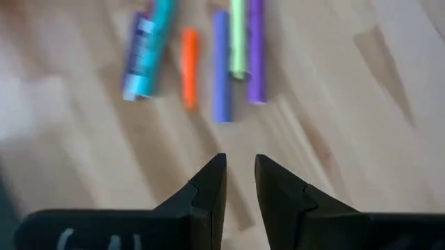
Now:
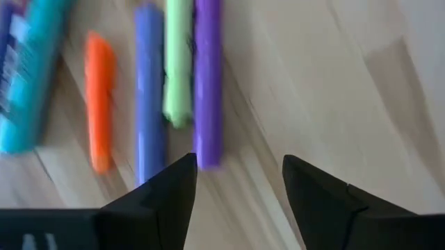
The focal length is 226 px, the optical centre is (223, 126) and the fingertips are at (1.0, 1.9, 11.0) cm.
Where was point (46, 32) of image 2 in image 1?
[166, 26]
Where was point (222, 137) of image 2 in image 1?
[265, 86]
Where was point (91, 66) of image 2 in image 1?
[186, 46]
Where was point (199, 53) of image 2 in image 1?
[251, 35]
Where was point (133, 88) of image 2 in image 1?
[209, 60]
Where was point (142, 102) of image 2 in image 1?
[217, 65]
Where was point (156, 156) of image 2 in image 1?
[226, 97]
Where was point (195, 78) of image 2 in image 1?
[249, 51]
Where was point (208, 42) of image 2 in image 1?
[257, 28]
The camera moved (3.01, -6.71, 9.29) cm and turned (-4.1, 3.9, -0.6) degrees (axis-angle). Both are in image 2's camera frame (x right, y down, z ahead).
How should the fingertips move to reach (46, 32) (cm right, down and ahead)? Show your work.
Same point in image 1: (166, 26)
Lens distortion: small
Without the rotation = (166, 26) rotated by (4.1, -3.9, 0.6) degrees = (148, 3)
Parallax in x = 148 - 46 = 102 px
Pixels from centre = 148 - 223 = -75 px
Depth = (focal length × move right - pixels from centre × move ahead) / parallax = (226 × 3.01 - (-75) × 9.29) / 102 = (680.26 - (-696.75)) / 102 = 1377.01 / 102 = 13.5 cm
Right of the camera ≈ -10.7 cm
Down from the camera ≈ -5.7 cm
From the fingertips = (right, down, depth) - fingertips = (-10.7, -5.7, 13.5) - (1.0, 1.9, 11.0) = (-11.7, -7.6, 2.5) cm
Would the fingertips close on that exact spot? no
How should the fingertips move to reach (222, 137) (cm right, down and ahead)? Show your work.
Same point in image 1: (265, 86)
Lens distortion: small
Without the rotation = (265, 86) rotated by (4.1, -3.9, 0.6) degrees = (250, 70)
Parallax in y = 70 - 137 = -67 px
Pixels from centre = 70 - 126 = -56 px
Depth = (focal length × move down - pixels from centre × move ahead) / parallax = (226 × (-6.71) - (-56) × 9.29) / (-67) = (-1516.46 - (-520.24)) / (-67) = -996.22 / (-67) = 14.9 cm
Right of the camera = (x - centre x) × depth / focal length = (222 - 223) × 14.9 / 226 = -0.1 cm
Down from the camera = (y - centre y) × depth / focal length = (137 - 126) × 14.9 / 226 = 0.7 cm
From the fingertips = (right, down, depth) - fingertips = (-0.1, 0.7, 14.9) - (1.0, 1.9, 11.0) = (-1.1, -1.2, 3.9) cm
Would the fingertips close on that exact spot? no
